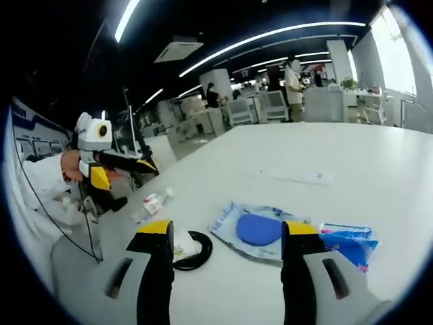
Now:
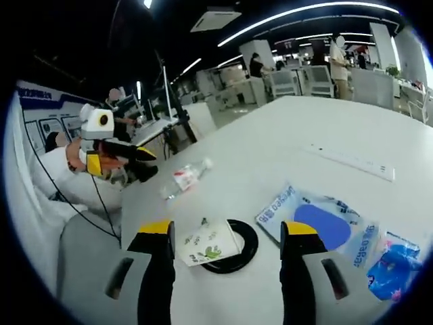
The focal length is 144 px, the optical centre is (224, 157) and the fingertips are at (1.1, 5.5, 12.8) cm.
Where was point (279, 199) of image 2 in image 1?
[224, 213]
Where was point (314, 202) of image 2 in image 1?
[253, 211]
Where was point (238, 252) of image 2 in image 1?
[197, 252]
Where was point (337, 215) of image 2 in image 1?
[273, 218]
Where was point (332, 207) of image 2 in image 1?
[268, 213]
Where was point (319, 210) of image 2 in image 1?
[258, 216]
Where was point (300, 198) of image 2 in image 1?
[241, 210]
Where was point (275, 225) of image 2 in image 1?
[223, 232]
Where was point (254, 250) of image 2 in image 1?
[210, 250]
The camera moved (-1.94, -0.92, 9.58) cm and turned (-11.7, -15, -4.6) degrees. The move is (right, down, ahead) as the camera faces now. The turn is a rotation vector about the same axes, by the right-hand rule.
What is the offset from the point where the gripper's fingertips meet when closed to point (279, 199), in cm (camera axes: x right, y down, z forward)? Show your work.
Match in image 1: (224, 213)
Lens distortion: too large to triangulate
Depth by eye ≈ 24.0 cm
Right of the camera ≈ 10.1 cm
Down from the camera ≈ 7.6 cm
Offset = (right, down, depth) − fingertips = (10.1, 7.6, 24.0) − (1.1, 5.5, 12.8) = (9.0, 2.1, 11.2) cm
Between the fingers? no
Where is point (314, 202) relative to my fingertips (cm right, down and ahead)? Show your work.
Match in image 1: (253, 211)
Lens distortion: too large to triangulate
Depth by eye ≈ 21.3 cm
Right of the camera ≈ 16.4 cm
Down from the camera ≈ 8.0 cm
Offset = (right, down, depth) − fingertips = (16.4, 8.0, 21.3) − (1.1, 5.5, 12.8) = (15.3, 2.5, 8.5) cm
Between the fingers? no
